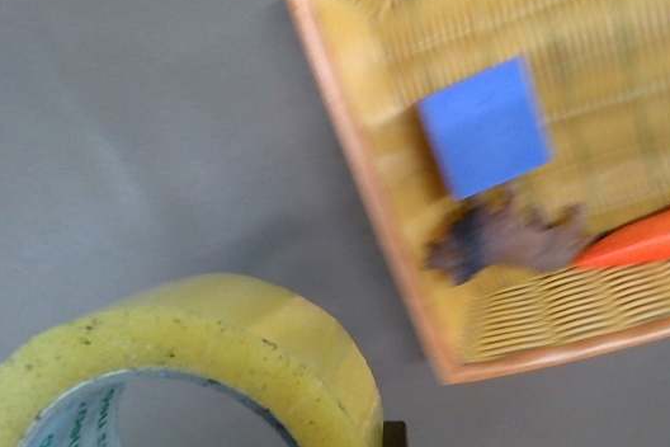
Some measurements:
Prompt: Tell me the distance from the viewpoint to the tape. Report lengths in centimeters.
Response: 11.1

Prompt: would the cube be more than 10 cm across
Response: No.

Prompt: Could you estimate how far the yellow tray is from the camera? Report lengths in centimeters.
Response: 31.5

